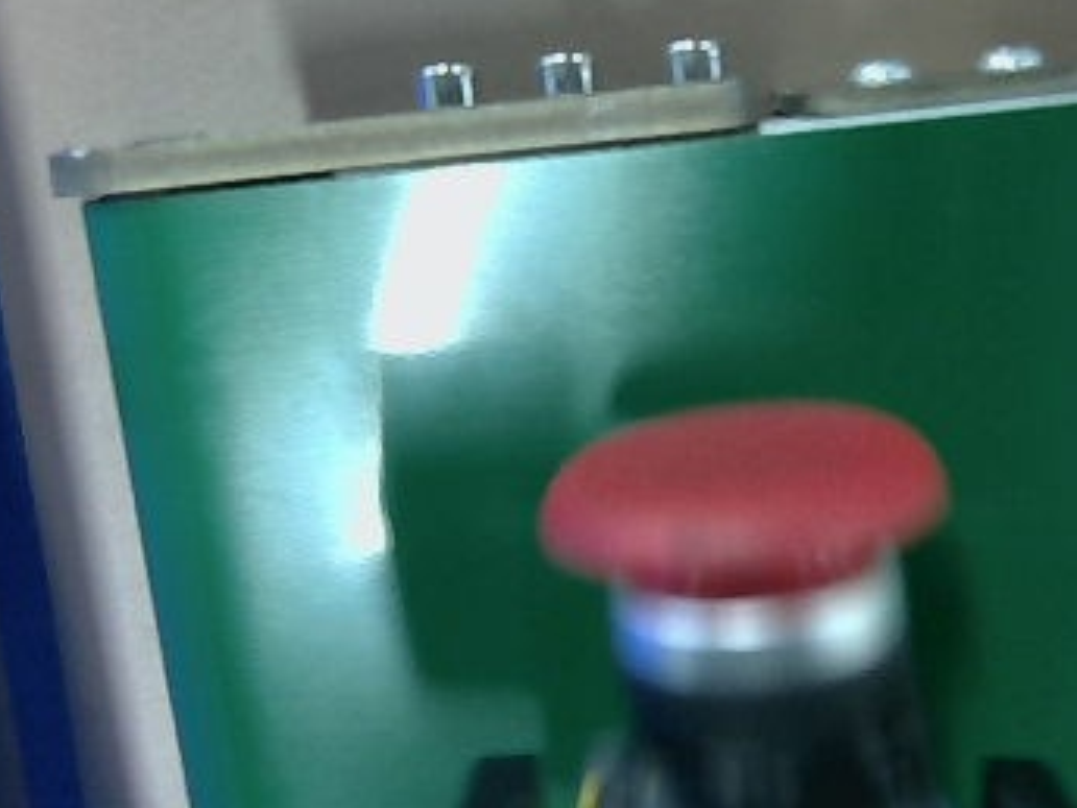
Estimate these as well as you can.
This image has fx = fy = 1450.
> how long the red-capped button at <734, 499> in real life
~4.7 centimeters.
